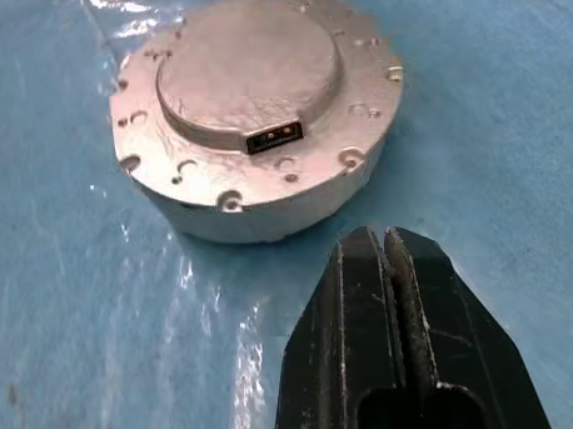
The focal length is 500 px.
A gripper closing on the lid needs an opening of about ten centimetres.
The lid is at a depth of sixteen centimetres.
